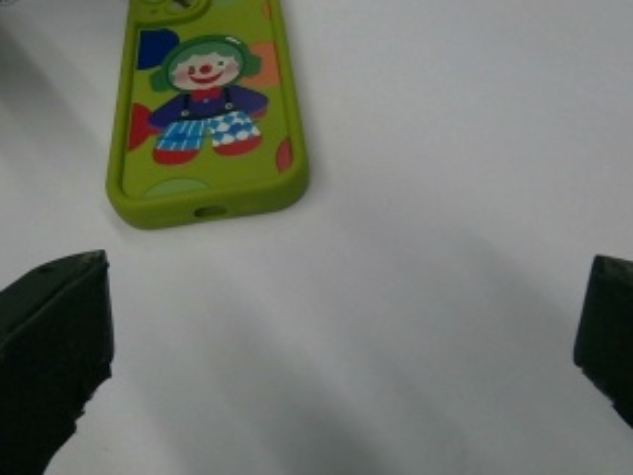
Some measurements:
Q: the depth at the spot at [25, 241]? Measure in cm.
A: About 18 cm.
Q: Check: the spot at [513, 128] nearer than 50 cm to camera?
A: Yes.
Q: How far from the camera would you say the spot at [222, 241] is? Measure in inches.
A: About 7 in.
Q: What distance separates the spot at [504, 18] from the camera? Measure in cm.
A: About 22 cm.
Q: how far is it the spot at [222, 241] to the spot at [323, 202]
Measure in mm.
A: About 39 mm.
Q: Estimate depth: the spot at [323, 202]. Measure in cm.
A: About 18 cm.
